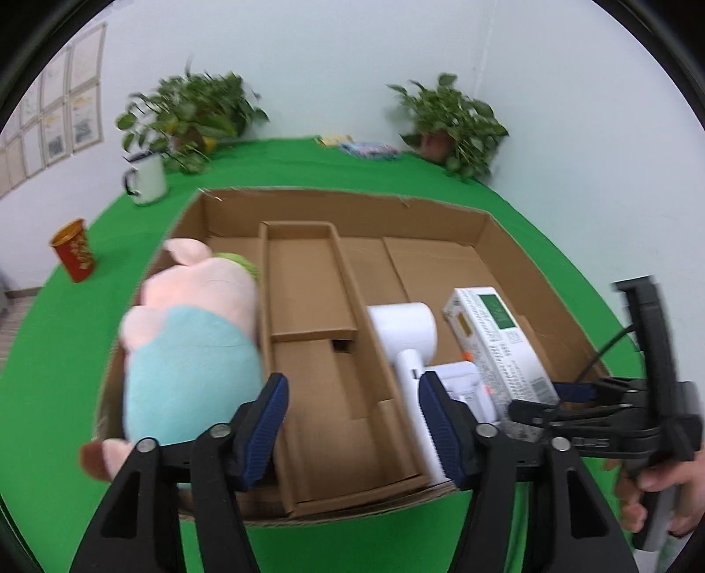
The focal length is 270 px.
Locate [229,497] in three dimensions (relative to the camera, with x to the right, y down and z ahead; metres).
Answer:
(-0.028, 0.046, 0.047)

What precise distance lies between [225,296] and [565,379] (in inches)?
15.35

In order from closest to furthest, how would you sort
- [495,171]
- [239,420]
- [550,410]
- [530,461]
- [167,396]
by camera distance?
[530,461], [239,420], [167,396], [550,410], [495,171]

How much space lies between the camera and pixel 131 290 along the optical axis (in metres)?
0.282

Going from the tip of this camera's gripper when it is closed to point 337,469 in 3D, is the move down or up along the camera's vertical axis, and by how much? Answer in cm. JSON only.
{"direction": "down", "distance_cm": 7.3}

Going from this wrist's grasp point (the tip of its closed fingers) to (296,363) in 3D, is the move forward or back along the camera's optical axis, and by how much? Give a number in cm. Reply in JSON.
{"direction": "forward", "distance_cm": 7.3}

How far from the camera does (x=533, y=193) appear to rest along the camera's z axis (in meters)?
0.707

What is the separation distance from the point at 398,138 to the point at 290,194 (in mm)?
950

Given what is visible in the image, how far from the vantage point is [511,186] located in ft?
2.626

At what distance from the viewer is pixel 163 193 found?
1.569 ft

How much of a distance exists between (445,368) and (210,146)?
877 millimetres

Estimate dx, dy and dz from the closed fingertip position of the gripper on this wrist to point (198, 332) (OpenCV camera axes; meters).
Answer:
(-0.085, -0.019, 0.003)

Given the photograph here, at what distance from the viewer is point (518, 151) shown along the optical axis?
0.723 metres

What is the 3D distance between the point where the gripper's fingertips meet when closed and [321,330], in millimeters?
93

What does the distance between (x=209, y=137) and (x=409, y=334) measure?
78.4 centimetres

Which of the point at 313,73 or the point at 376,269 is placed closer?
the point at 376,269

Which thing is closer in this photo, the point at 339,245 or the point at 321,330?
the point at 321,330

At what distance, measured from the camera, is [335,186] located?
23.33 inches

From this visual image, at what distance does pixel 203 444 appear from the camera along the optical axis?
0.209 feet

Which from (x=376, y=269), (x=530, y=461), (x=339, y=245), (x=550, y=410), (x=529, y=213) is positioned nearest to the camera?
(x=530, y=461)

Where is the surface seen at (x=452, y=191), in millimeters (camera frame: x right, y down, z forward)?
(309, -340, 730)

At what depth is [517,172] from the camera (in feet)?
2.475

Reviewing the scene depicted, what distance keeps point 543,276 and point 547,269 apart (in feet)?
0.912

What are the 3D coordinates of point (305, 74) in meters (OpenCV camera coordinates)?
(-0.171, -0.877, 0.744)

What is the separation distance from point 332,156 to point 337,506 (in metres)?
0.885

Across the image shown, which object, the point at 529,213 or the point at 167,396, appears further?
the point at 529,213

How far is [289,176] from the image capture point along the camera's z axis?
0.608 meters
